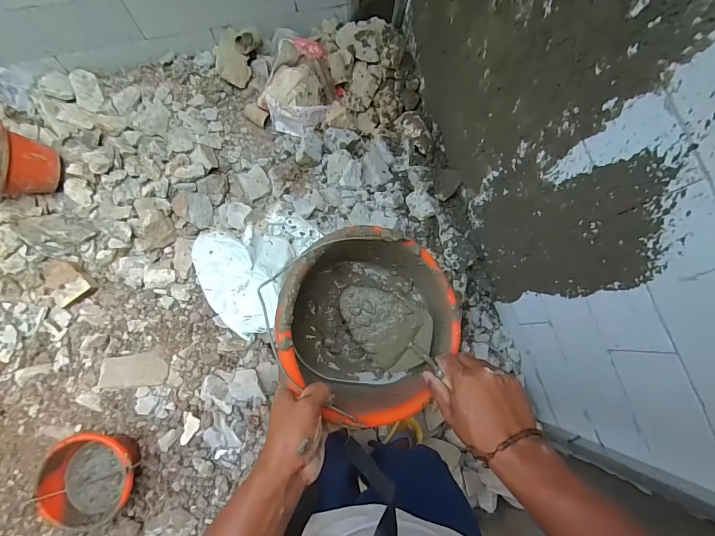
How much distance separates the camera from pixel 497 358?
1441 mm

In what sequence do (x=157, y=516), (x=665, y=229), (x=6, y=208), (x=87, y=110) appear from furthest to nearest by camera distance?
(x=87, y=110)
(x=6, y=208)
(x=157, y=516)
(x=665, y=229)

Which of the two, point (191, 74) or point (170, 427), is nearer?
point (170, 427)

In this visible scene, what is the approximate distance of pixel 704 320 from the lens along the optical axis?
684 millimetres

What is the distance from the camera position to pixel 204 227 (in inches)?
54.94

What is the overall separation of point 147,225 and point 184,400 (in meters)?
0.626

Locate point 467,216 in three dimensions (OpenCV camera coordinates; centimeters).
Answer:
(43.9, -20.4, 148.7)

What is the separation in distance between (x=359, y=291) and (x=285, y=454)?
8.21 inches

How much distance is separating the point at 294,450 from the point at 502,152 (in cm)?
107.5

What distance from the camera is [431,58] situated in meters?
1.438

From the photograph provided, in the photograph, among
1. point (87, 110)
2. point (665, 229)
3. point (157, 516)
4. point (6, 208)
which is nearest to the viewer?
point (665, 229)

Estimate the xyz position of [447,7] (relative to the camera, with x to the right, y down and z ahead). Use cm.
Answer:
(29.1, -84.5, 121.4)

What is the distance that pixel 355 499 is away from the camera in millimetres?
550

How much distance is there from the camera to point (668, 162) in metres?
0.654

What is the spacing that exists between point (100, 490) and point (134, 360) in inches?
14.65

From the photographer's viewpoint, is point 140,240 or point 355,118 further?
point 355,118

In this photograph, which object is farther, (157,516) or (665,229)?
(157,516)

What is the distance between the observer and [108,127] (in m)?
1.405

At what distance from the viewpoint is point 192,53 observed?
61.21 inches

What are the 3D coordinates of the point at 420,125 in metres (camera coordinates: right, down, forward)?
(0.248, -0.558, 1.464)

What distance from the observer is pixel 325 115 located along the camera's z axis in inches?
58.12

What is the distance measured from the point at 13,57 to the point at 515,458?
6.479ft

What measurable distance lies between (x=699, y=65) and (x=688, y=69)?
1.7 cm
